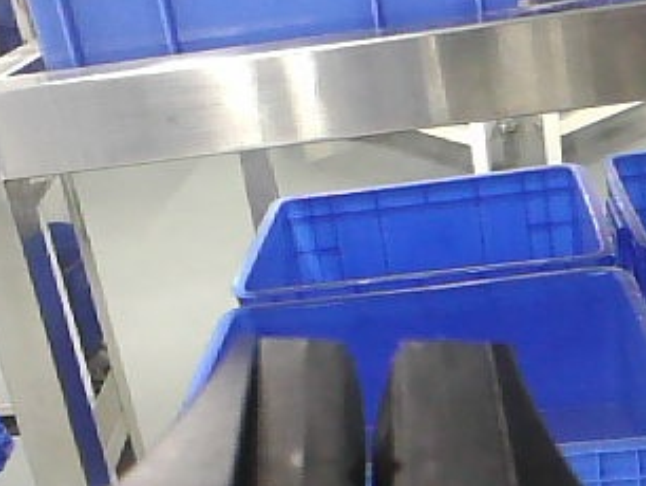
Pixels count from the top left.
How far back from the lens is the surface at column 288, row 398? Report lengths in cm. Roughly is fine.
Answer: Roughly 11 centimetres
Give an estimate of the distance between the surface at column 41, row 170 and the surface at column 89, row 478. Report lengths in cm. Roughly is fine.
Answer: Roughly 23 centimetres
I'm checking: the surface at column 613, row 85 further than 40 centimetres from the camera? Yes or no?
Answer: Yes
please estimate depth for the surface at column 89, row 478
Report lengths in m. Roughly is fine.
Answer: Roughly 0.75 metres
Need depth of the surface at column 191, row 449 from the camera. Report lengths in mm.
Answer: Roughly 95 millimetres
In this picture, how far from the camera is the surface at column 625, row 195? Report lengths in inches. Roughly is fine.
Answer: Roughly 48 inches
